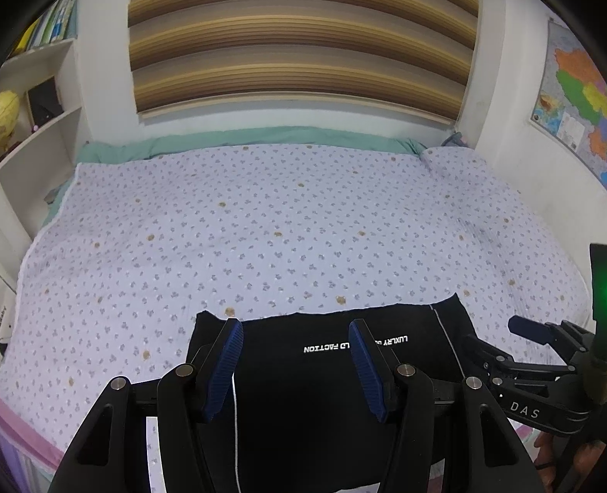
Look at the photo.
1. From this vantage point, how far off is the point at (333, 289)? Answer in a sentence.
The z-distance from the camera to the point at (333, 289) is 19.4 inches.
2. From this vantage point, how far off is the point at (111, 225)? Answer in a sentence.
The z-distance from the camera to the point at (111, 225) is 21.0 inches.
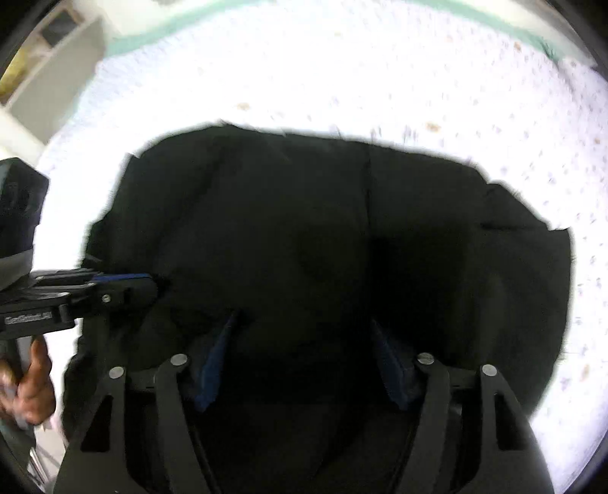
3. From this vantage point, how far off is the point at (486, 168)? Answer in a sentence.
The z-distance from the camera to the point at (486, 168) is 6.9 inches.
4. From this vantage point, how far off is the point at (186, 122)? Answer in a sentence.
The z-distance from the camera to the point at (186, 122) is 10.5 inches.
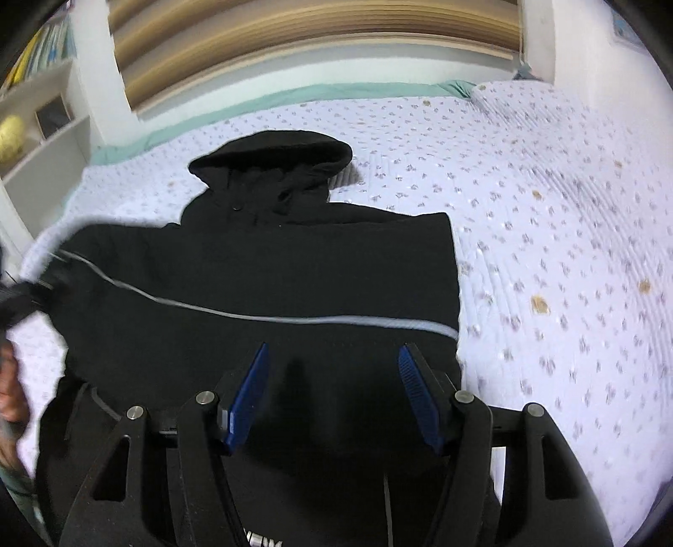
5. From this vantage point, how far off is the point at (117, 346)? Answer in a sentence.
The z-distance from the camera to the point at (117, 346) is 7.4 inches.
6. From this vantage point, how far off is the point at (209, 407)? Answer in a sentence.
The z-distance from the camera to the point at (209, 407) is 2.7 inches.
